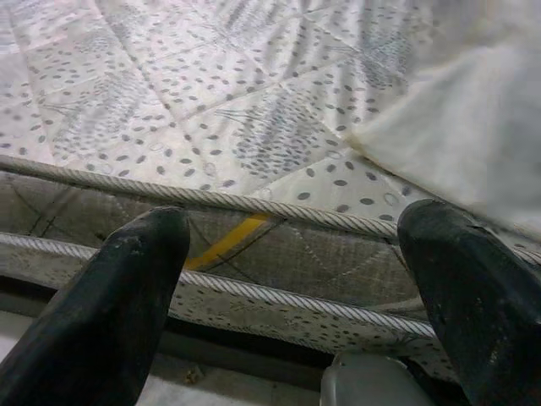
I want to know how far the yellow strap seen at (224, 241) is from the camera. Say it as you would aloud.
Ten inches
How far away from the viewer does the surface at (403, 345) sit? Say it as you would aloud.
Eleven inches
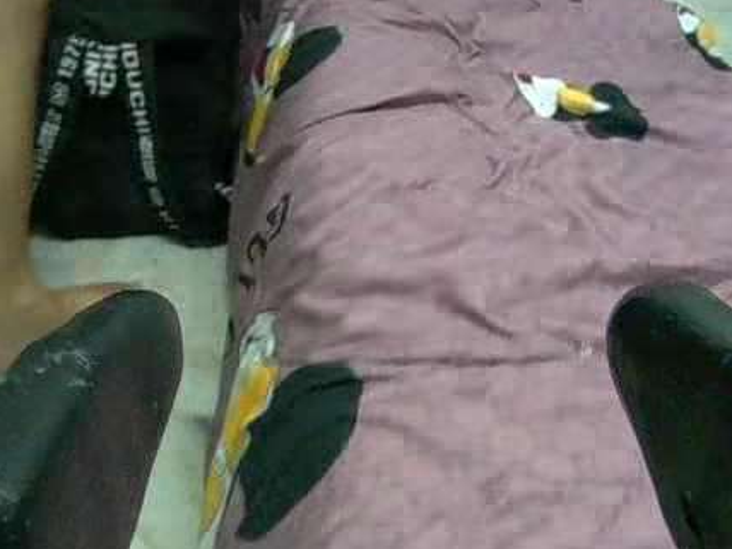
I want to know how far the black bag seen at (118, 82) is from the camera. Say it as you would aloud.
Thirty-six inches
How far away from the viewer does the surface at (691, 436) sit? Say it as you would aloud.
Three inches
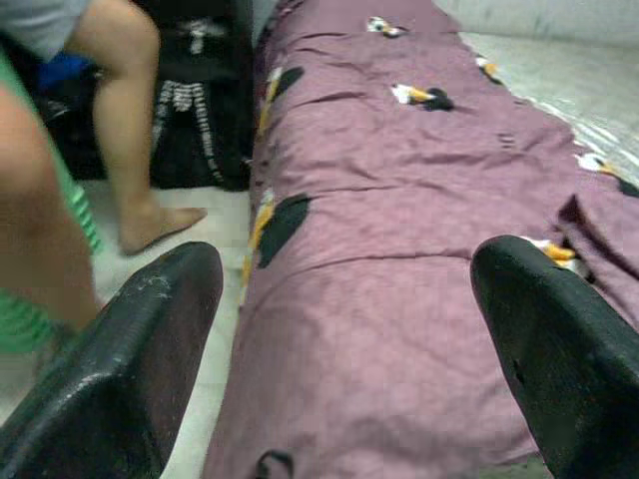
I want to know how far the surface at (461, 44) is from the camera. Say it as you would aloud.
Forty-three inches
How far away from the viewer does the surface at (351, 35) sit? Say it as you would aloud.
Forty-one inches
